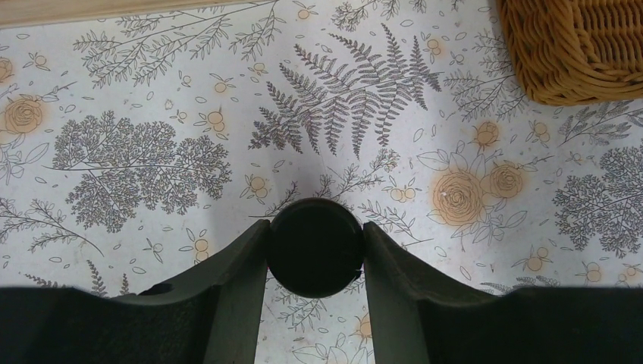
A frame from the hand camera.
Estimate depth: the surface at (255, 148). Depth: 25 cm.
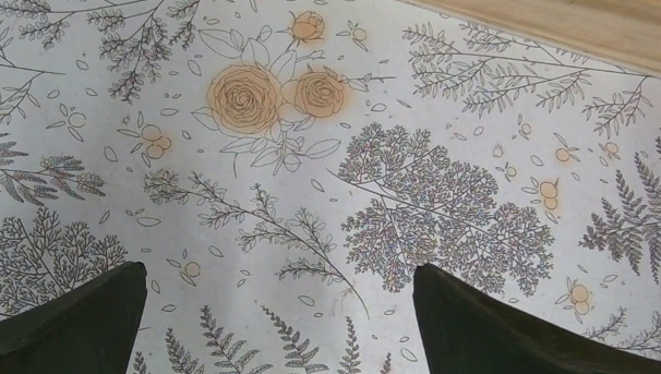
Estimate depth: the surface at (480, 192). Depth: 27 cm.
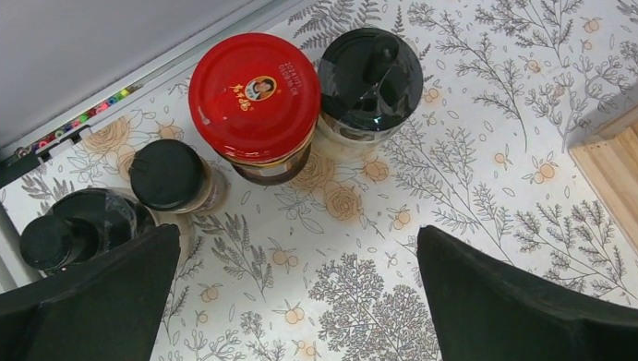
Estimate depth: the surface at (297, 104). Depth: 19 cm.
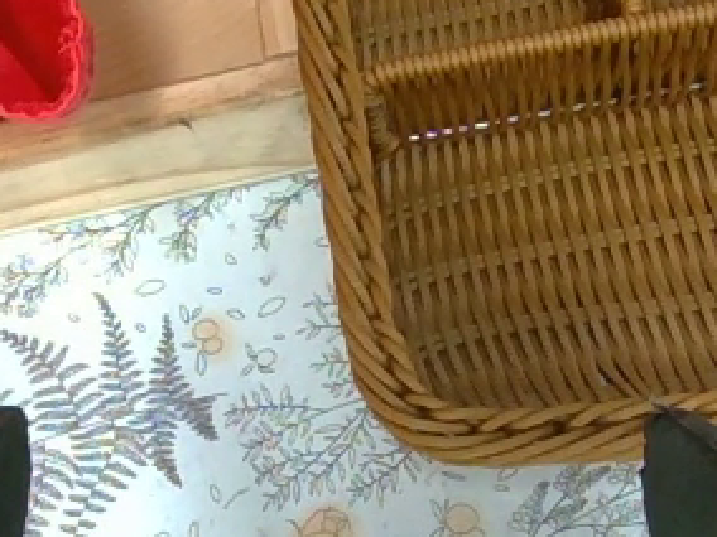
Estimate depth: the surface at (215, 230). Depth: 39 cm.
